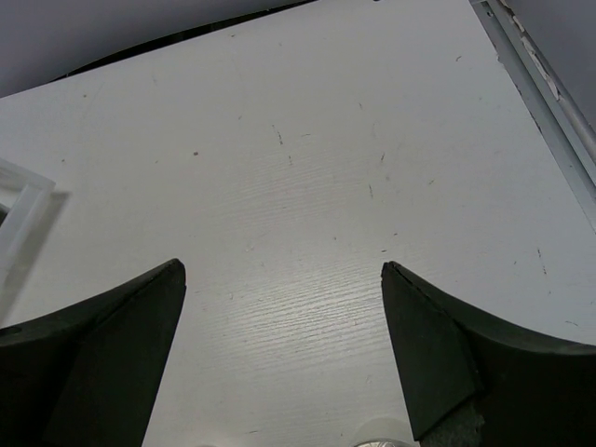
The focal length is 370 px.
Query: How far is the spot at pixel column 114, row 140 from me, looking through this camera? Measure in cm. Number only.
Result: 50.5
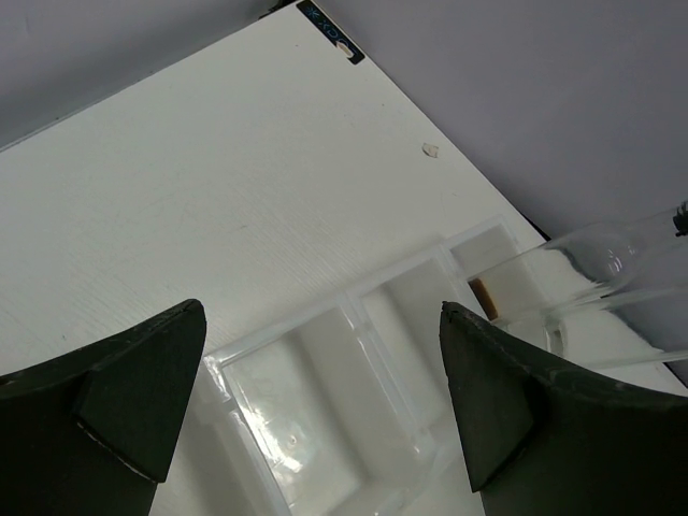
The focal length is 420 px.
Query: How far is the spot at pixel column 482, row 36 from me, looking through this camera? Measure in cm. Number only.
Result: 51.8
